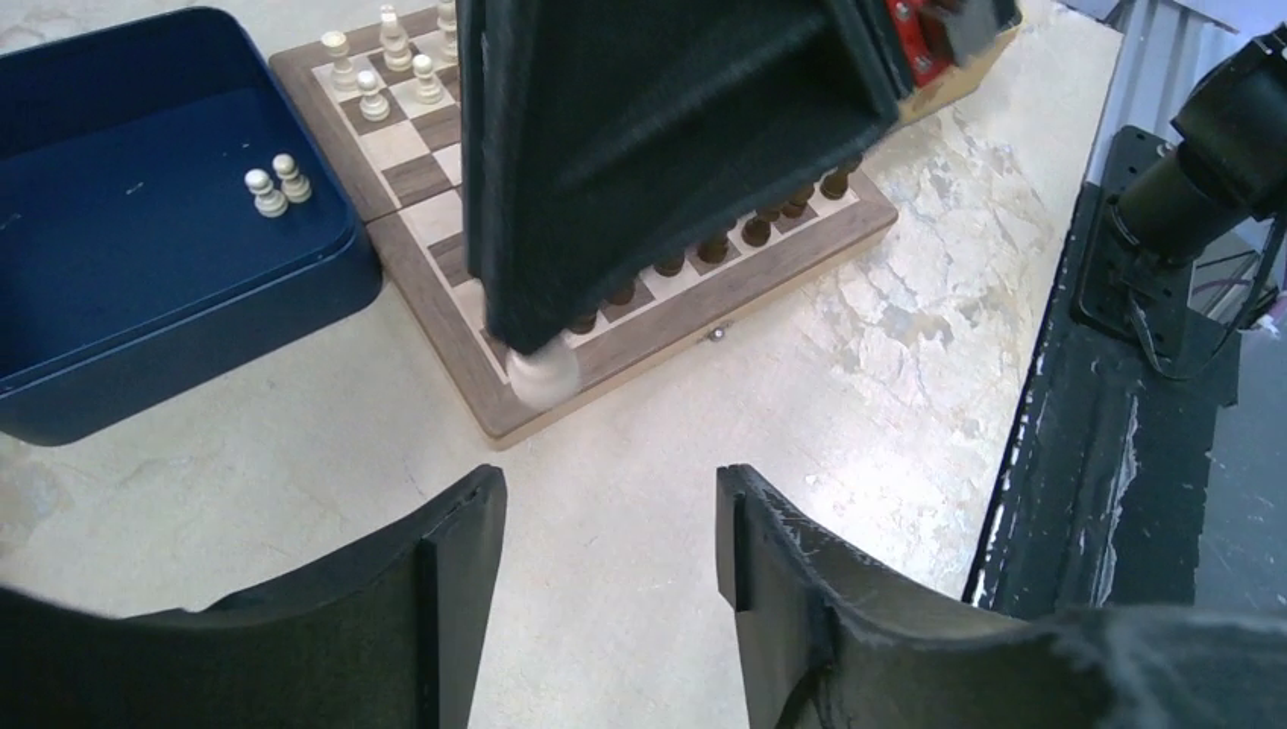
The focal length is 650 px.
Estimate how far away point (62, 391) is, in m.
0.28
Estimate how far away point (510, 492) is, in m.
0.33
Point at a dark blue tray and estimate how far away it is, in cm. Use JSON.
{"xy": [163, 284], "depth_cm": 34.8}
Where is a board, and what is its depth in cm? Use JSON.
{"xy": [395, 155], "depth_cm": 37.6}
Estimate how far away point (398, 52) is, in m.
0.40
